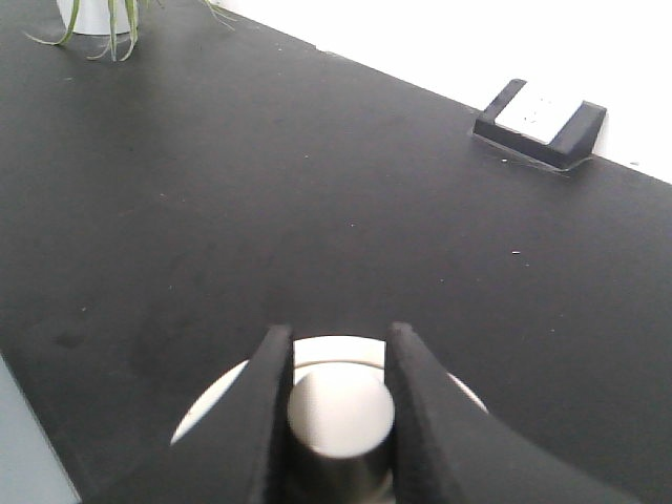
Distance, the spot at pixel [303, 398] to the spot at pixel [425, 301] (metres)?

Approx. 0.390 m

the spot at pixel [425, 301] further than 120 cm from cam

No

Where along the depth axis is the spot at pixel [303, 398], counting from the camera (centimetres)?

Approx. 10.3 cm

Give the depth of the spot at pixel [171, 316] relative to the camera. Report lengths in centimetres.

Approx. 44.7 cm

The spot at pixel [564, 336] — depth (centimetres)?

Approx. 45.7 cm

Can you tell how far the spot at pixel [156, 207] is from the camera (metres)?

Approx. 0.580 m

